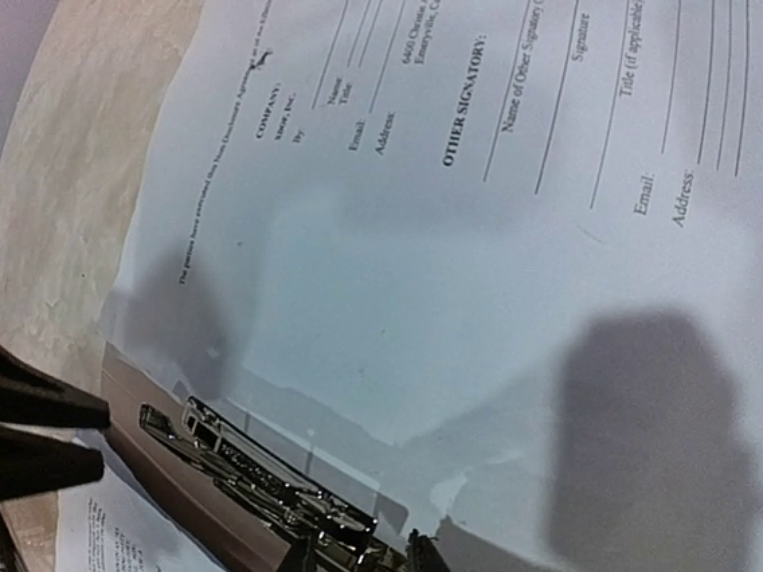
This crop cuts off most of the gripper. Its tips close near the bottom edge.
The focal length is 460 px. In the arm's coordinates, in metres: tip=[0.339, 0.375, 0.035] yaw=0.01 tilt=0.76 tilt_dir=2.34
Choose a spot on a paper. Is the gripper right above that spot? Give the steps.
Paper: at (458, 241)
Spot straight below the gripper: (402, 530)
Error right in the image ≈ 0.017 m
Error up in the image ≈ 0.072 m
Image right, in the arm's axes = (cos(yaw), sin(yaw)) = (cos(0.01), sin(0.01)) = (1.000, 0.010)
Image up, in the arm's axes = (-sin(yaw), cos(yaw)) = (-0.010, 1.000)
Move = error right × image right + error up × image up = 0.017 × (1.000, 0.010) + 0.072 × (-0.010, 1.000) = (0.016, 0.072) m
Goal = tip + move = (0.339, 0.375) + (0.016, 0.072) = (0.355, 0.447) m
Length of the move = √(0.016² + 0.072²) = 0.074 m
Lined up (within 0.02 m)? 0.074 ≥ 0.02, so no
